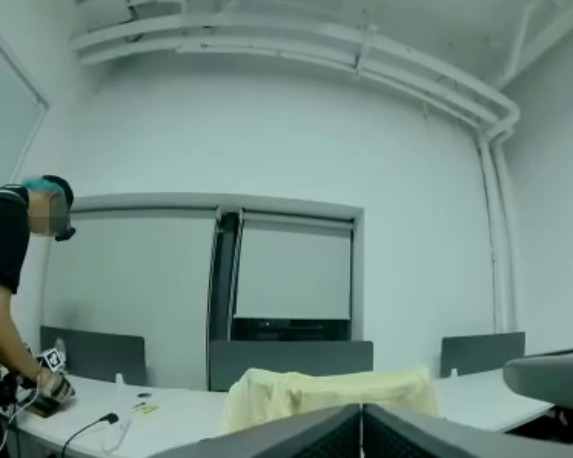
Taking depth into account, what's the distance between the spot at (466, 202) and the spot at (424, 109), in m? 0.85 m
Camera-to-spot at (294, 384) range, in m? Close to 0.25 m.
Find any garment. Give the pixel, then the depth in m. (324, 397), 0.23 m
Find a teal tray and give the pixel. I don't see the teal tray anywhere in the frame.
